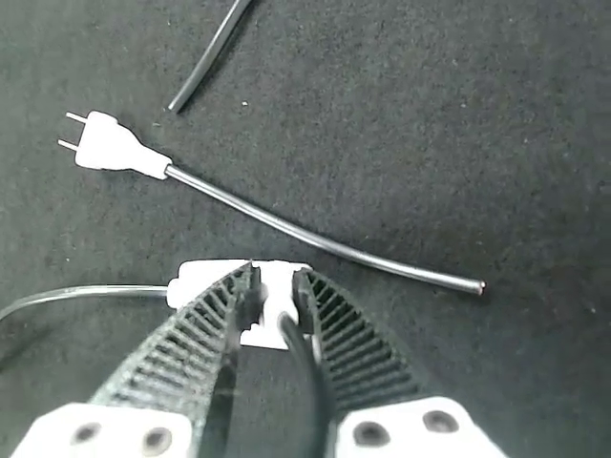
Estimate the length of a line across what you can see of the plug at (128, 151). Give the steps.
Actual size ~ 3.9 cm
Edge pixels: (81, 136), (170, 164)
Size in pixels = sqrt((170 - 81)**2 + (164 - 136)**2) = 93 px
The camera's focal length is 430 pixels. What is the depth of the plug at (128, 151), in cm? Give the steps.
Depth = focal length * actual size / size in pixels = 430 * 3.9 / 93 = 18.0 cm
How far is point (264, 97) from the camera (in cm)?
17.0
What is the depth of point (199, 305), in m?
0.110
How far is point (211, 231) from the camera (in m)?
0.178
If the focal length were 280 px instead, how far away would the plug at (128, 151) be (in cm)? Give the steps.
Depth = focal length * actual size / size in pixels = 280 * 3.9 / 93 = 11.7 cm
